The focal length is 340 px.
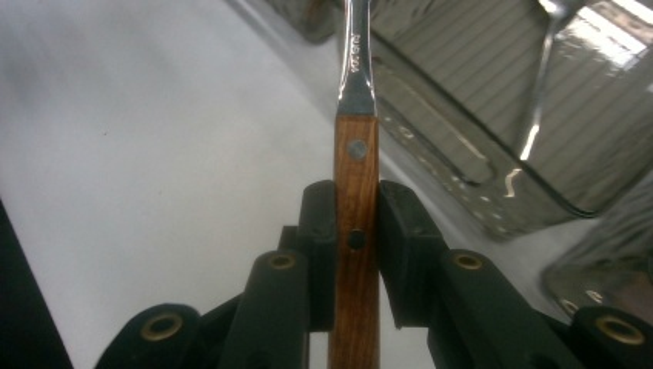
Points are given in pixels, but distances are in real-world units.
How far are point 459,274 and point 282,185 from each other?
0.536 feet

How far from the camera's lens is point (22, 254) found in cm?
21.8

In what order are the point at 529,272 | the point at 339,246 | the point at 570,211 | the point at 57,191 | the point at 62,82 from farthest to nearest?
the point at 62,82 > the point at 57,191 > the point at 529,272 > the point at 570,211 > the point at 339,246

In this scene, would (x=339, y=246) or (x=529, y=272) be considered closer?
(x=339, y=246)

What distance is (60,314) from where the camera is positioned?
0.20 meters

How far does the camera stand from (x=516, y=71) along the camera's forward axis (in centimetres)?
22.5

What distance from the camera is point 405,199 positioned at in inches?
3.24

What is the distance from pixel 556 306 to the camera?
182mm

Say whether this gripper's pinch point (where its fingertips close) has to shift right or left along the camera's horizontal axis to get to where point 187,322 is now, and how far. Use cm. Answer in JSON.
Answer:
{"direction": "left", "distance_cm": 3.2}

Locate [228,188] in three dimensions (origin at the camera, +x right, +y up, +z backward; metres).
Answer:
(-0.063, -0.003, -0.219)

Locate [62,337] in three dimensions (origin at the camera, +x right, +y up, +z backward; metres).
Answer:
(-0.158, -0.092, -0.200)

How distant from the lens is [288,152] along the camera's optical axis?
0.22 m

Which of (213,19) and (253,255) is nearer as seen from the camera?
(253,255)

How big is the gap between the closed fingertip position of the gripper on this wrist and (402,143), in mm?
112

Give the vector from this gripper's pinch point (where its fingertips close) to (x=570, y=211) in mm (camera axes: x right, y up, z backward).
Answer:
(82, -3, -10)

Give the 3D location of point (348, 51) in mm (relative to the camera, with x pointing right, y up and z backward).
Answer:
(6, 35, -88)

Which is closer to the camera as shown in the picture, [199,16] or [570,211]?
[570,211]

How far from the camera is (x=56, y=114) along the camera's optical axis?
9.82 inches

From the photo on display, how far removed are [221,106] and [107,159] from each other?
88 millimetres

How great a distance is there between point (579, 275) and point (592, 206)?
4.8 centimetres

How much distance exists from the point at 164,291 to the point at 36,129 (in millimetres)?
164

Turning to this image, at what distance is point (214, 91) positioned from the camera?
243mm

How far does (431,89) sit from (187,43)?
0.667 feet

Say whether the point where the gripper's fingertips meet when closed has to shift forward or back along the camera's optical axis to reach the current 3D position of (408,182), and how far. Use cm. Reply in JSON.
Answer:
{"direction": "forward", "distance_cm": 9.7}

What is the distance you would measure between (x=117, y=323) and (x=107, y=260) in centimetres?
4.0

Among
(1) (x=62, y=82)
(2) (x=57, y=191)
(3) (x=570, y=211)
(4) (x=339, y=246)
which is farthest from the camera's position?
(1) (x=62, y=82)

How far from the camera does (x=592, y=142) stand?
0.21m
